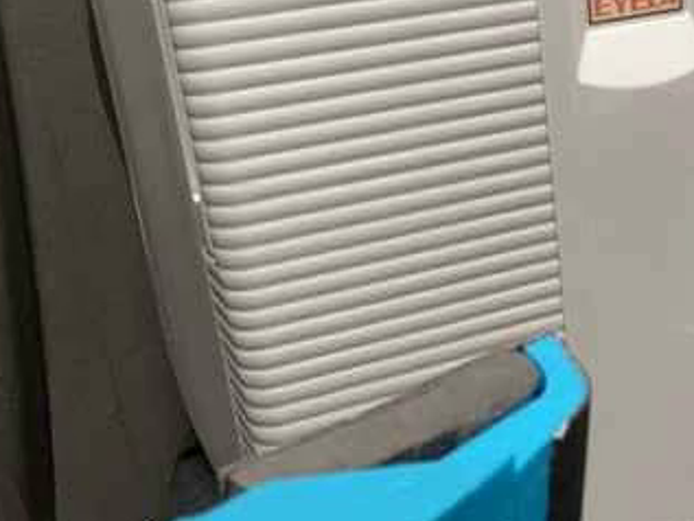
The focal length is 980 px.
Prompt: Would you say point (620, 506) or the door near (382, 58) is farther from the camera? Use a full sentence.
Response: Comparing how far point (620, 506) and the door near (382, 58) are from the camera, the farther is point (620, 506).

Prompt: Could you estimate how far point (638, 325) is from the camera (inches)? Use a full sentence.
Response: Point (638, 325) has a depth from the camera of 13.9 in.

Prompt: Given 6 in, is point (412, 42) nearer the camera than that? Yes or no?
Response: No.

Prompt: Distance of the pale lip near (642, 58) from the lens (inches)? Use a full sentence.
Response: The camera is separated from the pale lip near (642, 58) by 13.0 in.

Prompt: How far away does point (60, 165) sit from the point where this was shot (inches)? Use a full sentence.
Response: The estimated depth of point (60, 165) from the camera is 21.6 in.

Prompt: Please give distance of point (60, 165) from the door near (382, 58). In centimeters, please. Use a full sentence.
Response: The segment joining point (60, 165) and the door near (382, 58) has a length of 29.4 cm.

